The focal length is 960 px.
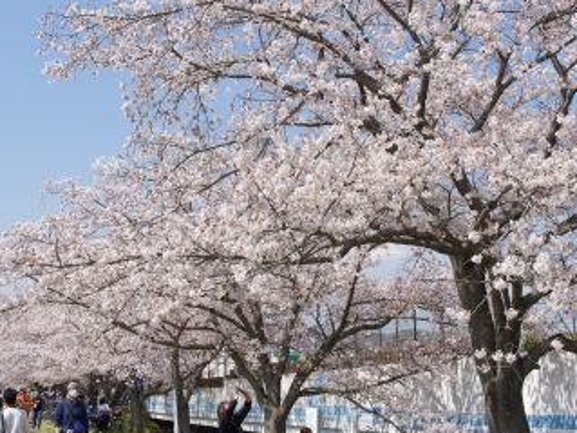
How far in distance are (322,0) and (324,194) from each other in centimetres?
339

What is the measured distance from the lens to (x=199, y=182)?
12638mm

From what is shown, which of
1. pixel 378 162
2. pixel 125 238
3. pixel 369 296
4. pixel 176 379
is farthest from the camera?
pixel 176 379

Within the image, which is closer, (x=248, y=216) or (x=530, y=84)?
(x=248, y=216)

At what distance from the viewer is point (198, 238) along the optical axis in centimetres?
1036

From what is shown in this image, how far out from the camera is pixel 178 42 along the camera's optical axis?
37.8 feet

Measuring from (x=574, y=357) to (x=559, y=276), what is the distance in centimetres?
595

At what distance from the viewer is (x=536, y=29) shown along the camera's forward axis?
1167 centimetres

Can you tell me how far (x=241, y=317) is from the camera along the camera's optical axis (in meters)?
19.1

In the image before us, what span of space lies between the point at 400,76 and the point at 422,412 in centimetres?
879

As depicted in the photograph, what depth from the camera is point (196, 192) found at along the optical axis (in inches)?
495

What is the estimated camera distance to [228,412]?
1258 centimetres

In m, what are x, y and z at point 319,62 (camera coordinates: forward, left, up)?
(11.73, -0.38, 1.89)

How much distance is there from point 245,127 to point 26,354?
3083 cm

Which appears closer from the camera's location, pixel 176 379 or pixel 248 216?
pixel 248 216

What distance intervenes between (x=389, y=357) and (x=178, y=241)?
9.81 metres

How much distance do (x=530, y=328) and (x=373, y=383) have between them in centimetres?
462

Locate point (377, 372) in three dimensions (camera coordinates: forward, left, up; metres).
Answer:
(19.09, -1.76, -3.08)

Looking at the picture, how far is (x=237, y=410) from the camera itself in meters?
12.8

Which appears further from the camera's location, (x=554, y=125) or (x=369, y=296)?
(x=369, y=296)

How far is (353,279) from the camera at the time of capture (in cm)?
1443

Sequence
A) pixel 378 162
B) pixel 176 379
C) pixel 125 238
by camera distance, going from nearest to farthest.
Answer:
1. pixel 378 162
2. pixel 125 238
3. pixel 176 379

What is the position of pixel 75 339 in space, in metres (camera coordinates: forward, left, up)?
(26.51, 5.85, -3.36)
